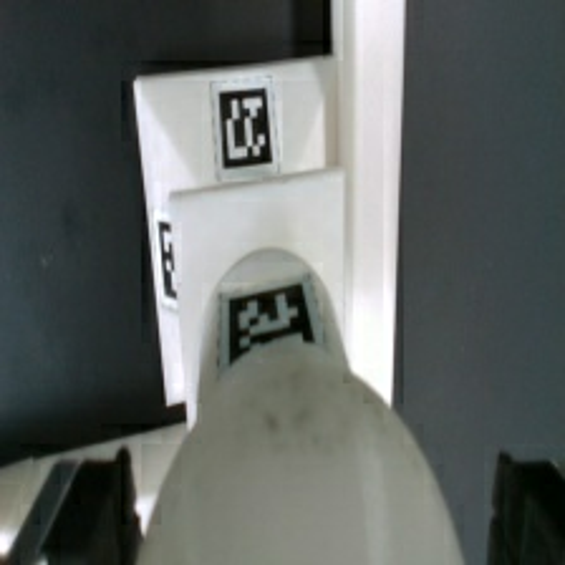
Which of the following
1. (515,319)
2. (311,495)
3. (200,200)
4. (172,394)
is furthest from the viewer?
(515,319)

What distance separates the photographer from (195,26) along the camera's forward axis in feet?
0.55

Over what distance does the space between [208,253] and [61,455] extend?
12.2 cm

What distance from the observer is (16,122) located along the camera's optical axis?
0.536 ft

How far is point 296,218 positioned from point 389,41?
61 millimetres

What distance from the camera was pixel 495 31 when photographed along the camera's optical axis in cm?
19.5

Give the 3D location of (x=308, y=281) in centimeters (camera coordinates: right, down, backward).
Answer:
(0.6, 0.1, -10.9)

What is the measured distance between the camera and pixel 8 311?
17.8 cm

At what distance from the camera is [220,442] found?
0.06m

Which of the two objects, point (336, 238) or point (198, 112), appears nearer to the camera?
point (336, 238)

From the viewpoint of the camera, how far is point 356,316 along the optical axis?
177mm

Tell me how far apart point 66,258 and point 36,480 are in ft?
0.19

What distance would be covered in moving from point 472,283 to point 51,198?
212mm

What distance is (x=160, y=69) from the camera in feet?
0.56

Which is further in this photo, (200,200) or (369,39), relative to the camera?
(369,39)

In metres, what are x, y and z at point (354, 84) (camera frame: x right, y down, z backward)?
(0.027, -0.043, -0.156)

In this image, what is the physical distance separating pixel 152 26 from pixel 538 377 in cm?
24.3

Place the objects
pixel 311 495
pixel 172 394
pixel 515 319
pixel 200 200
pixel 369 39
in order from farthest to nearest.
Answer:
pixel 515 319
pixel 172 394
pixel 369 39
pixel 200 200
pixel 311 495

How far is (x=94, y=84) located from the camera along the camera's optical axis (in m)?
0.17

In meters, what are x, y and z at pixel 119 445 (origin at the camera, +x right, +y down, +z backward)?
(-0.080, 0.045, -0.191)

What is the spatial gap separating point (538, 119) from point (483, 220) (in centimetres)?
4.0

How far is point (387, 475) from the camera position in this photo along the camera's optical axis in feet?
0.19

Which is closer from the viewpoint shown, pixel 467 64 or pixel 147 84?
pixel 147 84
